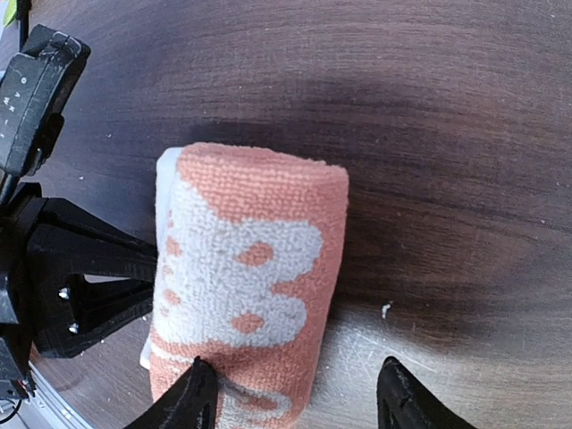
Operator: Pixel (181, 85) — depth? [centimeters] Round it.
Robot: 15
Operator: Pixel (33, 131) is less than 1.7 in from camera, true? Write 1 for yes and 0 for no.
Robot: 0
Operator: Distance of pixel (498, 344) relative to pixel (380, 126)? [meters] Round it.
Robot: 0.11
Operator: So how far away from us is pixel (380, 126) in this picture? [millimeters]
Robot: 116
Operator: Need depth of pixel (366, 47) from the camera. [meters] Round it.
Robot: 0.11
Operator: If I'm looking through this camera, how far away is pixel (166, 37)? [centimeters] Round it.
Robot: 16
